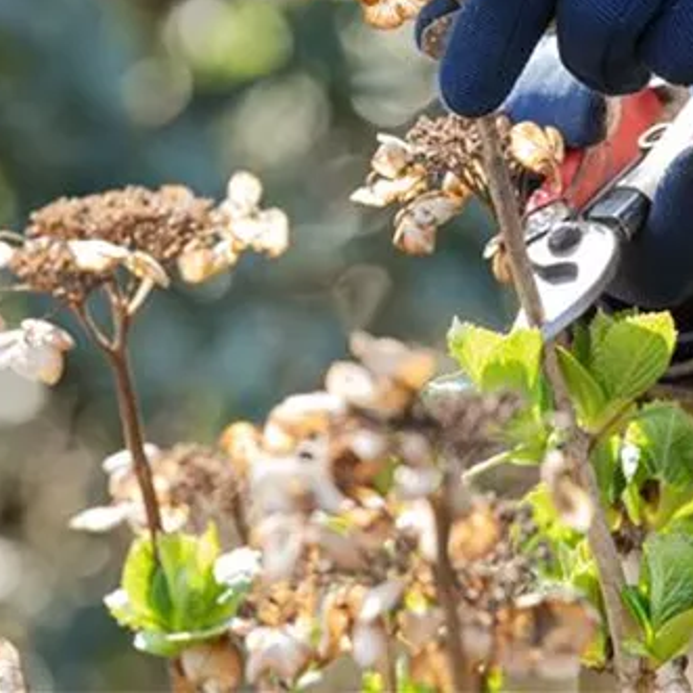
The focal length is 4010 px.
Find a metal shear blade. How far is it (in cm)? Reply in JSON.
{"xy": [572, 271], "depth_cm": 124.3}
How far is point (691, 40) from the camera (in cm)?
118.6
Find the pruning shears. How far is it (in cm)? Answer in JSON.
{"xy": [601, 208], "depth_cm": 132.6}
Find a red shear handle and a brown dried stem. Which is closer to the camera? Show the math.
Red shear handle: at (604, 155), depth ~ 138.3 cm
Brown dried stem: at (126, 398), depth ~ 124.0 cm
Depths: 124.0 < 138.3
Closer: brown dried stem
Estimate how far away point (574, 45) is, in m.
1.187
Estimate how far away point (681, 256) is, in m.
1.333
